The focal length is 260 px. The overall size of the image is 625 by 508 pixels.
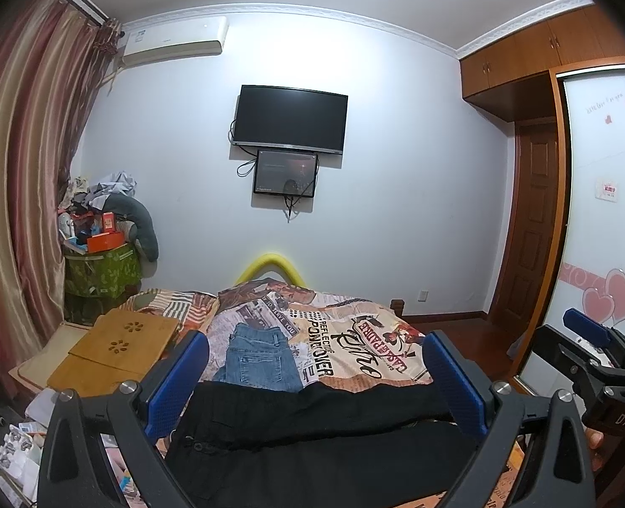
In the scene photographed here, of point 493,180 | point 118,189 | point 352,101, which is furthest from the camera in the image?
point 493,180

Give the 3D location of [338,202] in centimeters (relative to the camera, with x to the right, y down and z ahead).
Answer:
(18.5, -36.5, 178.2)

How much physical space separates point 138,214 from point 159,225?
201 millimetres

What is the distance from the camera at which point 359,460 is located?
33.2 cm

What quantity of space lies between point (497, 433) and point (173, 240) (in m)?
1.93

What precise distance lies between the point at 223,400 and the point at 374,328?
22.40 inches

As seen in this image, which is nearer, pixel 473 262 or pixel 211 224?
pixel 211 224

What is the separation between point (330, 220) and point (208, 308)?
1.04m

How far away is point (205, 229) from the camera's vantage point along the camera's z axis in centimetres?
168.5

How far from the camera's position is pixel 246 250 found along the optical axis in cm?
176.5

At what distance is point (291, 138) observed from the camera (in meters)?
1.56

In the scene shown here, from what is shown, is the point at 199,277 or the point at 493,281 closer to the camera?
the point at 199,277

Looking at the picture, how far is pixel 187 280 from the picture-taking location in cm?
173.9

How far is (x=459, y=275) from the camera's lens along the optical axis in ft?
6.87

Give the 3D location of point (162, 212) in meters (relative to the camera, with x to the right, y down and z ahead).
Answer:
(-1.068, -0.296, 1.603)

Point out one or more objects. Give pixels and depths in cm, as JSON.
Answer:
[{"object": "printed bedspread", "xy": [365, 346], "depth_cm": 80.0}, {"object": "wooden lap desk", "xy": [117, 346], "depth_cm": 63.5}, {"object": "cluttered green box", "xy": [102, 270], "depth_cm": 118.6}]

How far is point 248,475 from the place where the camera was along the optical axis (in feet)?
0.95

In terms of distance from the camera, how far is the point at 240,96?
1445 millimetres
